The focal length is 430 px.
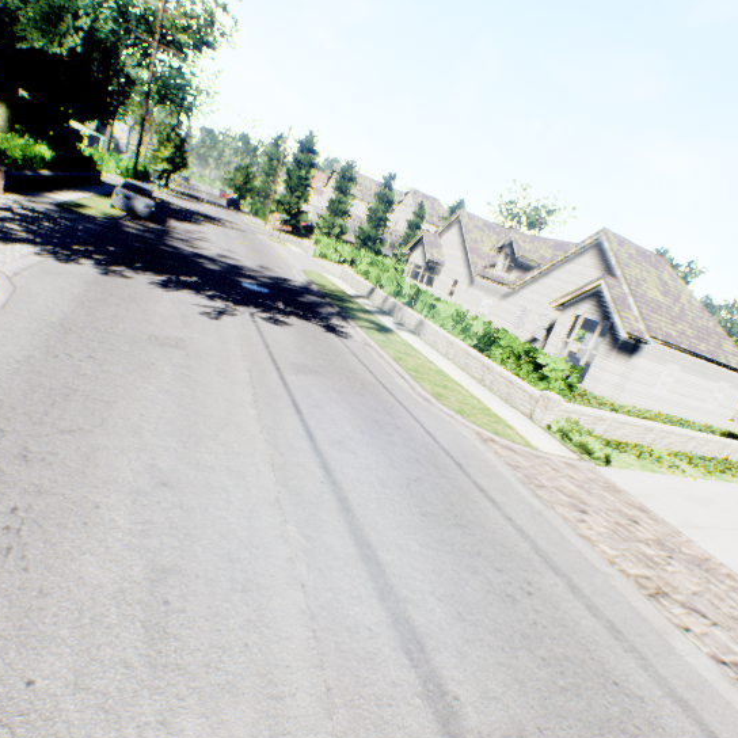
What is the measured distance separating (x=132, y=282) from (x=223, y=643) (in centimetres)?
1089

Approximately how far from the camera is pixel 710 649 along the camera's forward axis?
5.03 meters

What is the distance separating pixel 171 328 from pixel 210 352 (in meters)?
1.24

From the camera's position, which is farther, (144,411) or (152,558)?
(144,411)

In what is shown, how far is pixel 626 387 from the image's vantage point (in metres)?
20.1

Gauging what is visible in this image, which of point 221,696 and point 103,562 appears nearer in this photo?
point 221,696

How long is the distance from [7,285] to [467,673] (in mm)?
10306

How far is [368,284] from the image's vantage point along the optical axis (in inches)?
976

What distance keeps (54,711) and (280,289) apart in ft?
54.8

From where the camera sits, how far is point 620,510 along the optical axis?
26.4 feet

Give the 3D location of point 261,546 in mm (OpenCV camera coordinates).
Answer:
(-1084, 1798, 4464)

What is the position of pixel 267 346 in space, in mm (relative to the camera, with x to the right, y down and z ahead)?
(-2412, -542, 10669)

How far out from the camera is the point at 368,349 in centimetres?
1385

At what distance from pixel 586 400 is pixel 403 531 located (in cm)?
1477

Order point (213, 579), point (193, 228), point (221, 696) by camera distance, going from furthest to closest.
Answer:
1. point (193, 228)
2. point (213, 579)
3. point (221, 696)

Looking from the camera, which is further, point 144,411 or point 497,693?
point 144,411

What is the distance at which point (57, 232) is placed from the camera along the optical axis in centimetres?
1436

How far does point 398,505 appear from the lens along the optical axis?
19.4 feet

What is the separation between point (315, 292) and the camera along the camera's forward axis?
21.0 metres

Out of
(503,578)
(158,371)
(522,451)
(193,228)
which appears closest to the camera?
(503,578)

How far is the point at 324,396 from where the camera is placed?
881cm

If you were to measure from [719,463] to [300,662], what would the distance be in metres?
17.6

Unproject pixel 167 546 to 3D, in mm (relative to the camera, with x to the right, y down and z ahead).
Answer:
(-1845, 1633, 4106)
